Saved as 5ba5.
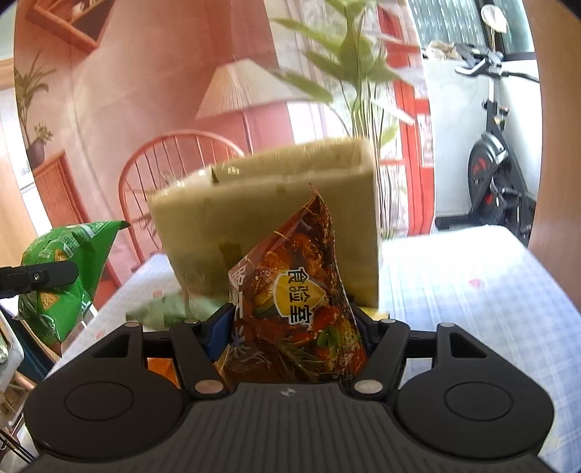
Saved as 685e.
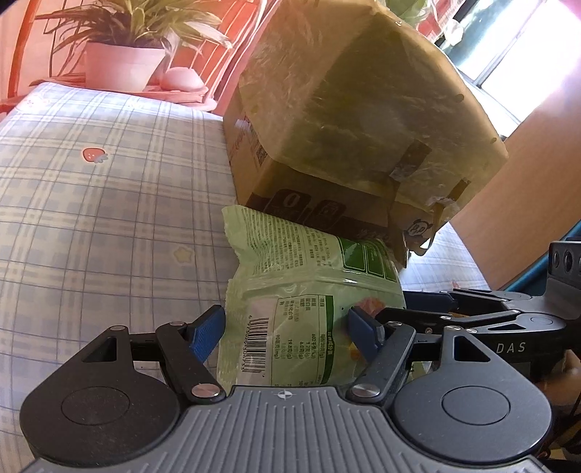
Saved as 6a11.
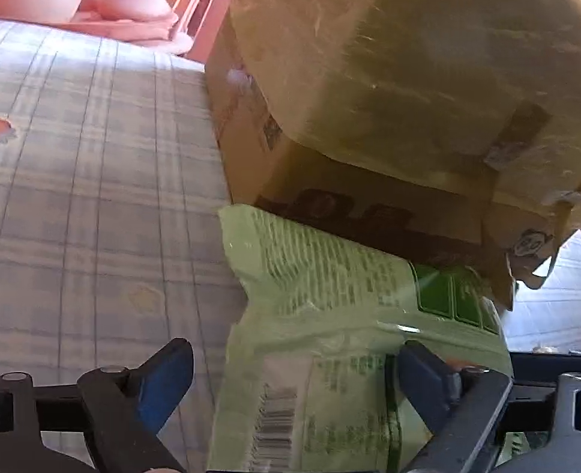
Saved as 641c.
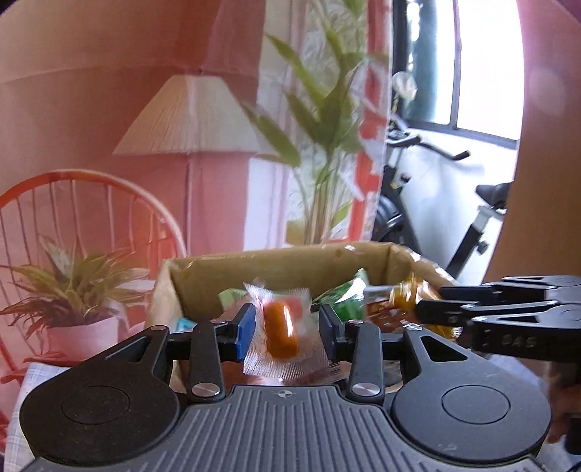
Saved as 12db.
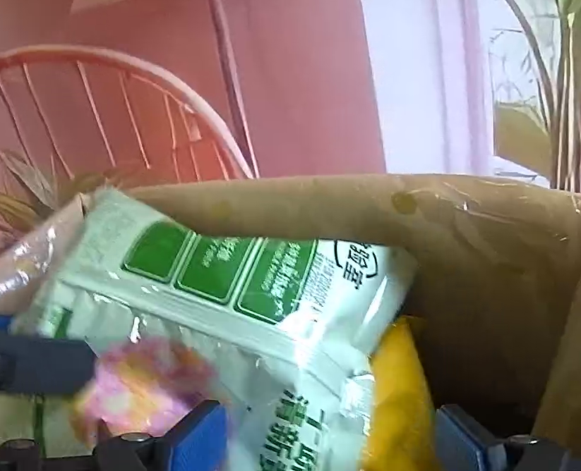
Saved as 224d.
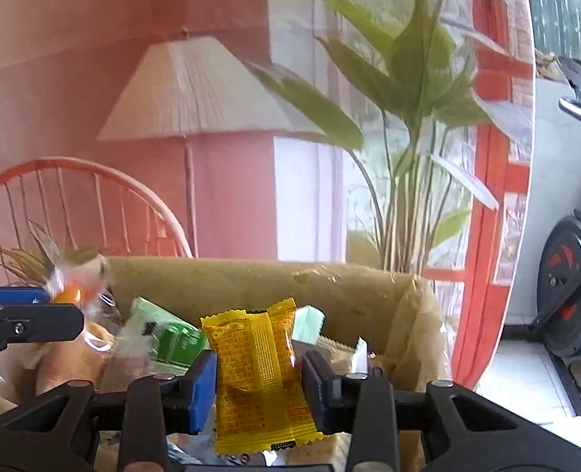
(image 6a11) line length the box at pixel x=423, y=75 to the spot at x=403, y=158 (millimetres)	47
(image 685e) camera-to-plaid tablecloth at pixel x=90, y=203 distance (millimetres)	180
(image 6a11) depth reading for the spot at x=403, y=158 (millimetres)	217
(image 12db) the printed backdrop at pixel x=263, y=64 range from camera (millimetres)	385
